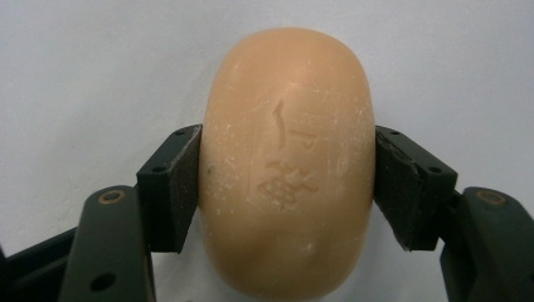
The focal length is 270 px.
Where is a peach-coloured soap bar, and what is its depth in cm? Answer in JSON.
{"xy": [286, 178], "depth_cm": 7.3}
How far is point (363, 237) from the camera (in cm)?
8.2
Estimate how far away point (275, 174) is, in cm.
7.3
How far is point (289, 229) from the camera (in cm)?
7.3
